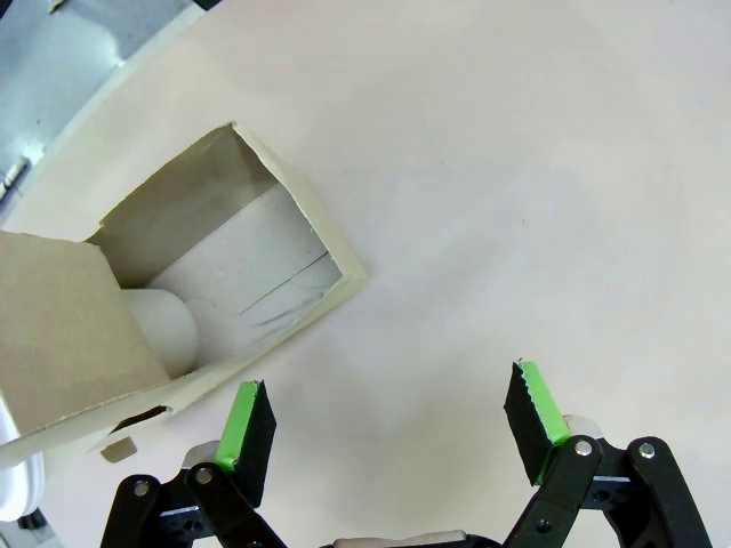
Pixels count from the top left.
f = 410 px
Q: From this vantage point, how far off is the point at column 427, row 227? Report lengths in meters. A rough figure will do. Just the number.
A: 0.24
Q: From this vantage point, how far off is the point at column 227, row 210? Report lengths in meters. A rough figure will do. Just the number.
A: 0.24
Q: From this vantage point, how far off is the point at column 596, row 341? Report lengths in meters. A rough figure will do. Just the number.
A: 0.22
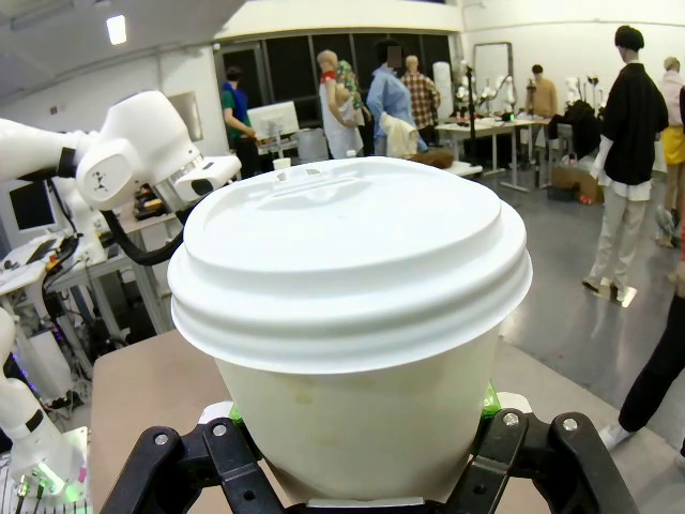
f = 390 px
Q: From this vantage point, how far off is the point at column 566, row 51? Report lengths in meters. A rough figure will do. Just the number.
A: 4.90
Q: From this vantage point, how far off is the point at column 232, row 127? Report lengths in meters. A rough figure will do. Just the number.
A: 4.05
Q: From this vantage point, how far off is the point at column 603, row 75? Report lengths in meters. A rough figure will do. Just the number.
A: 4.51
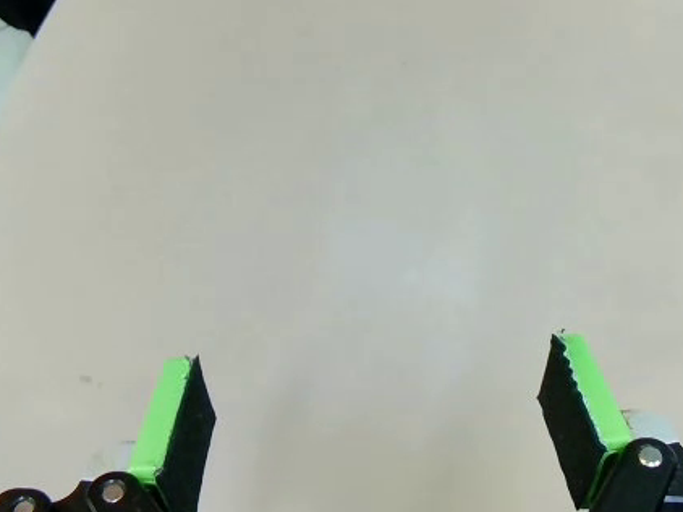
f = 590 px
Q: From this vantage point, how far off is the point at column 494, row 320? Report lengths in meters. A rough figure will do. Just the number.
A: 0.37
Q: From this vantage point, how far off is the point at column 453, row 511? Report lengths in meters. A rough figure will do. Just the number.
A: 0.35
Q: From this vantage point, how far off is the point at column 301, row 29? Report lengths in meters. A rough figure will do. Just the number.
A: 0.42
